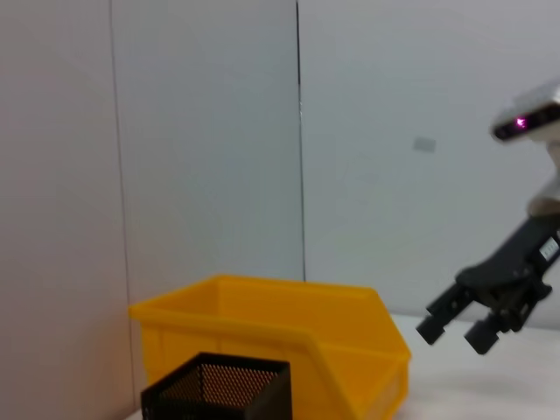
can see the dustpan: false
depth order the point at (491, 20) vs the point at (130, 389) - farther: the point at (491, 20)
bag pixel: no bag visible
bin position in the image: (271, 333)
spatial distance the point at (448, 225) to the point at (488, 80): 21 cm
